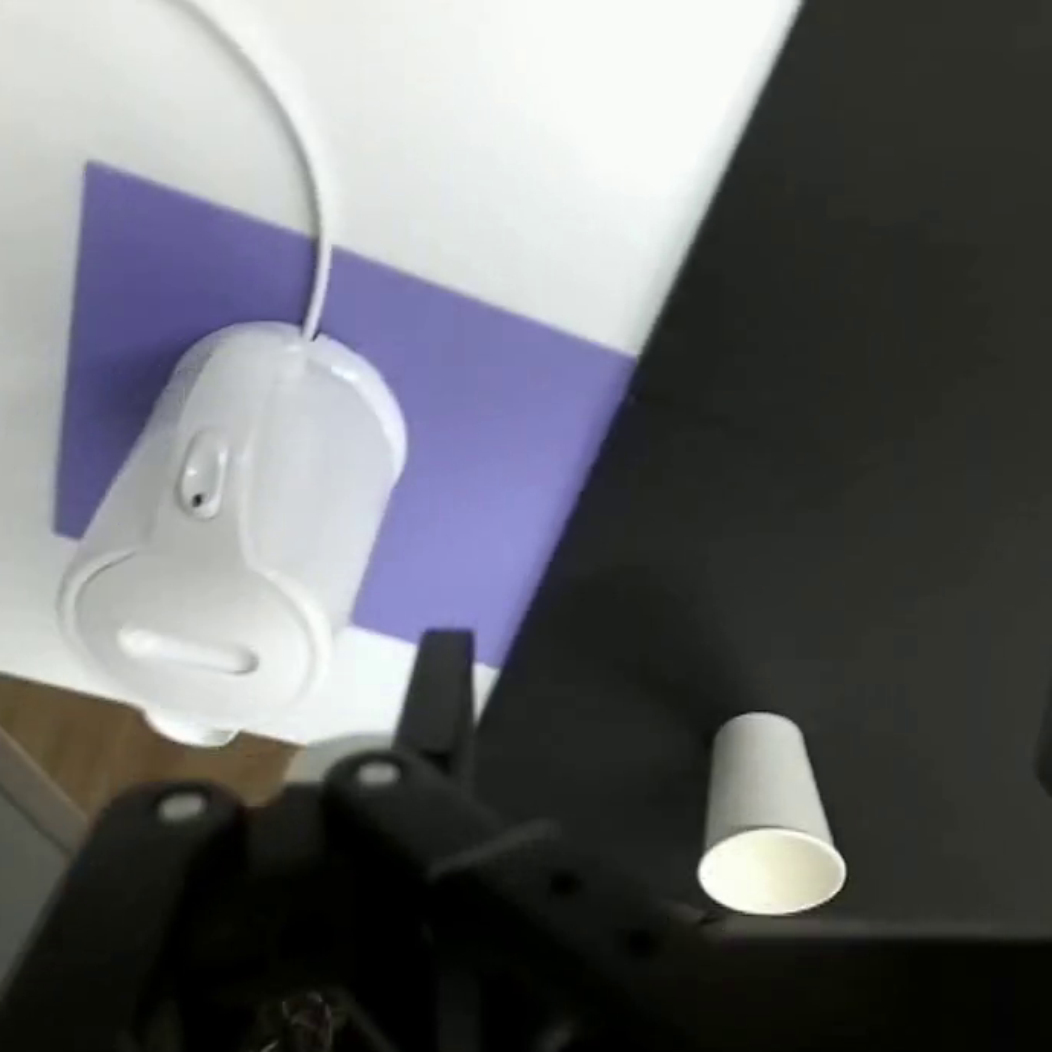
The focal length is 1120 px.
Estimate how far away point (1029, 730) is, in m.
0.755
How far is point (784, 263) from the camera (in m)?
0.554
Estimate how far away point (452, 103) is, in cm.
51.7
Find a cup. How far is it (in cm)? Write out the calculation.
Pixel: (767, 808)
Endpoints: (702, 836), (820, 797)
Size in pixels = √((820 - 702)² + (836 - 797)²) = 124 px
True size ≈ 7.8 cm
Distance from the camera = focal length · true size / size in pixels = 1120 · 7.8 / 124 = 70.5 cm
